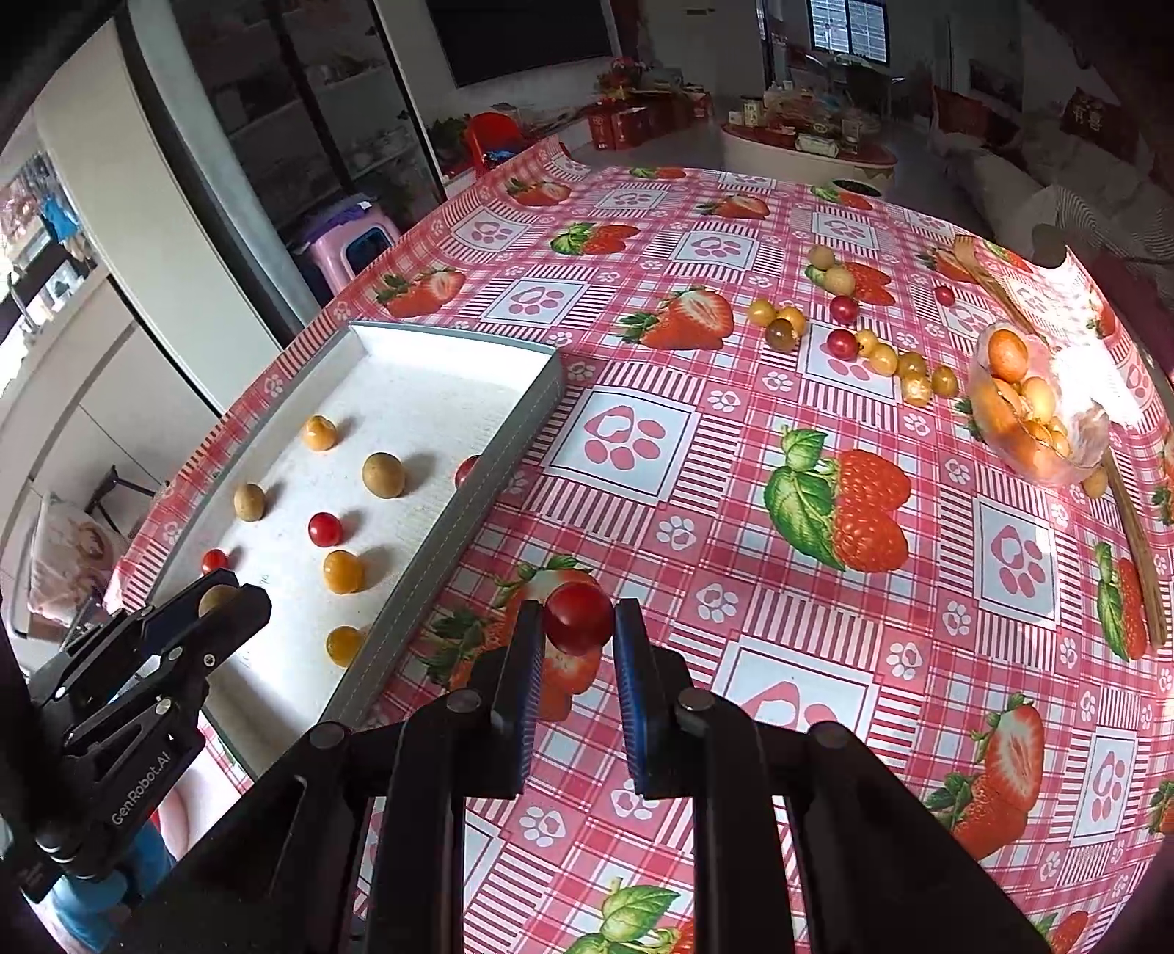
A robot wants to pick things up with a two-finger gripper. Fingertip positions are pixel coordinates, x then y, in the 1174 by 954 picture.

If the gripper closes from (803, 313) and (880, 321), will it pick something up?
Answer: Yes

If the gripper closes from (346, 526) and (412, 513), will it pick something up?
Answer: No

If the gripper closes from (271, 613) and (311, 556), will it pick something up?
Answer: No

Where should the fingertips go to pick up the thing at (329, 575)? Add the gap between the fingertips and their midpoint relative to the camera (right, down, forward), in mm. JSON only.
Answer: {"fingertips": [[329, 611], [372, 545]], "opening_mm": 46, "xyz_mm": [-125, 42, 227]}

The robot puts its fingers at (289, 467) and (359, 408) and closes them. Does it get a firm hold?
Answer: Yes

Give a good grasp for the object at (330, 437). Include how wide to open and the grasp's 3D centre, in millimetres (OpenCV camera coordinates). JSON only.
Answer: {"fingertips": [[305, 464], [343, 417]], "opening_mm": 46, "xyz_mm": [-183, -45, 292]}

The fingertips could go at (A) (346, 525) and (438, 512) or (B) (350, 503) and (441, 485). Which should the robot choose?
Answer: B

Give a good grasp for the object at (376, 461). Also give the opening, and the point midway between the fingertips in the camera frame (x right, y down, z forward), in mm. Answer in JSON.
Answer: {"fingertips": [[367, 513], [422, 462]], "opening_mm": 46, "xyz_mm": [-110, -8, 259]}

